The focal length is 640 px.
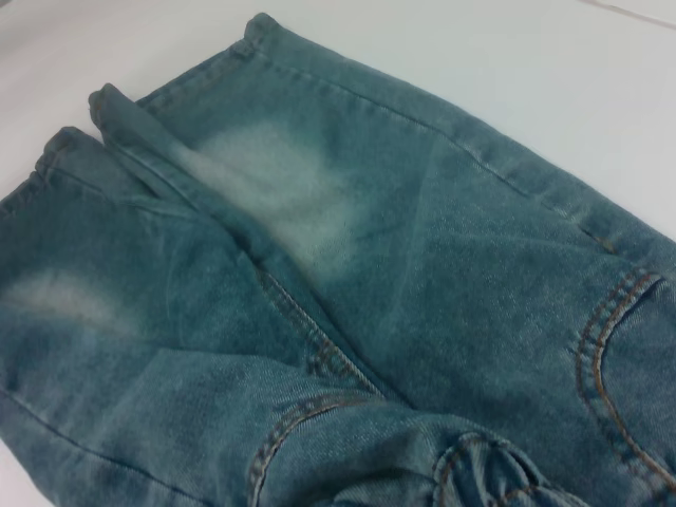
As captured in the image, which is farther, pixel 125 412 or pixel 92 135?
pixel 92 135

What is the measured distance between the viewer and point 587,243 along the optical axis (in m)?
0.31

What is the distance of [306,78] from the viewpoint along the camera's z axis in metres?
0.46

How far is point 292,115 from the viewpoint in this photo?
1.454ft

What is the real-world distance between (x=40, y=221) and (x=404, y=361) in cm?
29.9

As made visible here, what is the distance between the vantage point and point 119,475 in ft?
0.95

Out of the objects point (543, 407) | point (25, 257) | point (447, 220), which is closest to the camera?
point (543, 407)

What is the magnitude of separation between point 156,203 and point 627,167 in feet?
0.92

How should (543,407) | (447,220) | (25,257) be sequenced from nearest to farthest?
(543,407)
(447,220)
(25,257)

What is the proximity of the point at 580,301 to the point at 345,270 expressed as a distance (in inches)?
4.65

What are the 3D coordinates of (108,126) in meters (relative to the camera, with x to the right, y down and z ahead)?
(-0.178, -0.097, 0.485)

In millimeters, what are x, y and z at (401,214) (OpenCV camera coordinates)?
(32, -22, 356)

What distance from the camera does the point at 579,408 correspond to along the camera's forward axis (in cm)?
26.8

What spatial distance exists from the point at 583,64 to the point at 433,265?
17.1 centimetres

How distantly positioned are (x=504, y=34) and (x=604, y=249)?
19.5 centimetres

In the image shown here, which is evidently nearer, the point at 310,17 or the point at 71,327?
the point at 71,327

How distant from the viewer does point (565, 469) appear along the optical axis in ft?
0.84

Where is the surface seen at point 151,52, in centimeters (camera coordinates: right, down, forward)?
(-17.3, -18.1, 57.5)

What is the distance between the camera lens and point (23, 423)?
34.1 centimetres

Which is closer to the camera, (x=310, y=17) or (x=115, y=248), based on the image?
(x=115, y=248)

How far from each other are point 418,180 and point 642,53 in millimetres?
156

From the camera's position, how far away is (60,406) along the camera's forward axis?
0.33 metres

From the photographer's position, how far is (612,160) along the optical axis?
1.121 feet
